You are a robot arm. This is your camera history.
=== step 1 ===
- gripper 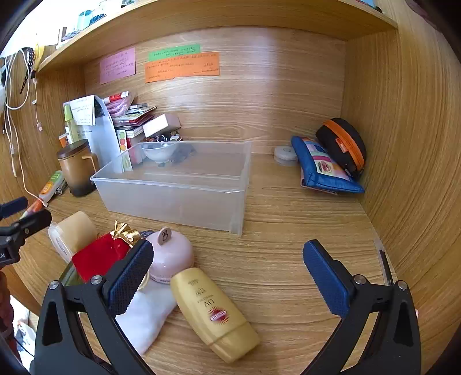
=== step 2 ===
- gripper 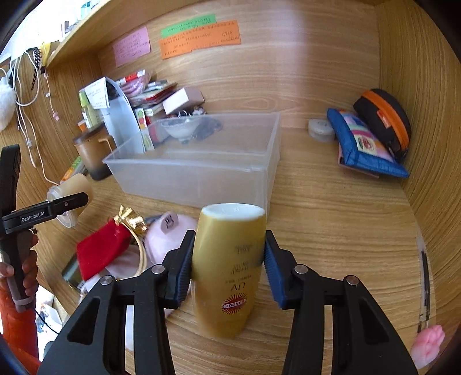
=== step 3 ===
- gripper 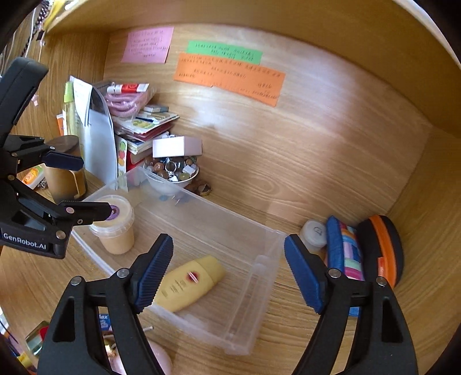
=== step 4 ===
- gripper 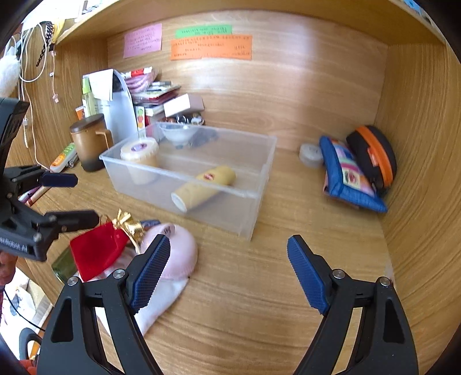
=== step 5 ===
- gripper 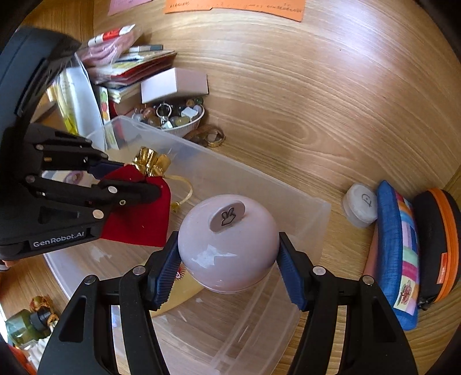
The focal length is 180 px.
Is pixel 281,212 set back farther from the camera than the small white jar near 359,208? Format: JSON {"estimate": false}
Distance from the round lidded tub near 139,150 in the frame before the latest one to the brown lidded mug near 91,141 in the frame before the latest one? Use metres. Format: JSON {"estimate_m": 0.149}
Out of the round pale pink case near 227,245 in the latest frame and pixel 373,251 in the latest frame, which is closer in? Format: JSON {"estimate": "round pale pink case near 227,245 in the latest frame"}
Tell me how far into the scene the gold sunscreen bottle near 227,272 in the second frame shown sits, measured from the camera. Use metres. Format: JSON {"estimate_m": 0.085}
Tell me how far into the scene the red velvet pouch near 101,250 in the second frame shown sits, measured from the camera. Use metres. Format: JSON {"estimate_m": 0.128}
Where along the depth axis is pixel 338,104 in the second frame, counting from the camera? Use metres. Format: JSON {"estimate_m": 0.313}
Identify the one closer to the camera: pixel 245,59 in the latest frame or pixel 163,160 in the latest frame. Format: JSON {"estimate": "pixel 163,160 in the latest frame"}
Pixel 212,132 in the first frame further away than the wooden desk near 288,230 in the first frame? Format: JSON {"estimate": true}
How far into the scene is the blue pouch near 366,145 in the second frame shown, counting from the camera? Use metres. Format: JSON {"estimate_m": 0.201}
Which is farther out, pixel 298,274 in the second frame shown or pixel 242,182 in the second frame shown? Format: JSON {"estimate": "pixel 242,182 in the second frame shown"}
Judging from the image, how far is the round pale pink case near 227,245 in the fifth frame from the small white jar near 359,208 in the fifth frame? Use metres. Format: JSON {"estimate_m": 0.218}
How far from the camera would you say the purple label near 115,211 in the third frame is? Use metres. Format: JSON {"estimate_m": 0.201}
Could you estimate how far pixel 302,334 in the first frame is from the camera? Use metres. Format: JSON {"estimate_m": 0.126}
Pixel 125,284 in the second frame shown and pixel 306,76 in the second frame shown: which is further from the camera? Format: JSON {"estimate": "pixel 306,76 in the second frame shown"}
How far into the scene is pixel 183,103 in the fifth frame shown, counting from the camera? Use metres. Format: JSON {"estimate_m": 0.230}
